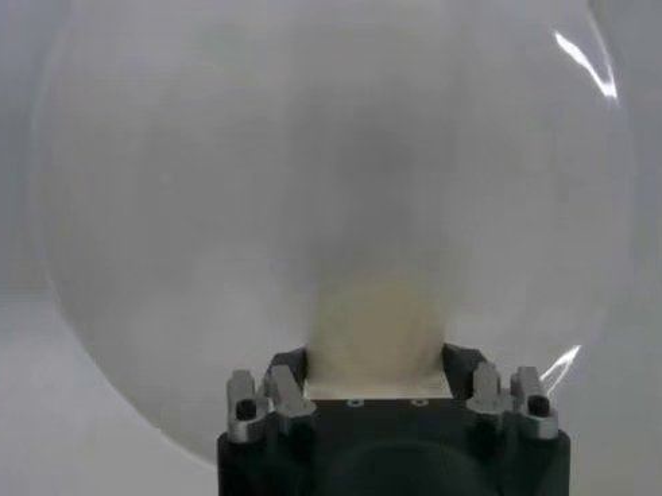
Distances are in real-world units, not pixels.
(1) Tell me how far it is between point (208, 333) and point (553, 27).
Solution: The distance is about 24.6 cm.
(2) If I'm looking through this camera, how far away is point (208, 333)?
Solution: The depth is 23.5 cm.
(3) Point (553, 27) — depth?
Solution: I'd estimate 23.3 cm.
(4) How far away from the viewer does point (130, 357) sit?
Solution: It's 22.8 cm away.
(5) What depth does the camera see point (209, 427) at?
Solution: 24.0 cm, roughly.
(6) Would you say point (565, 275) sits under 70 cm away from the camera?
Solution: Yes.
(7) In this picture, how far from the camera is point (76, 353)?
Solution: The camera is 23.0 cm from point (76, 353).
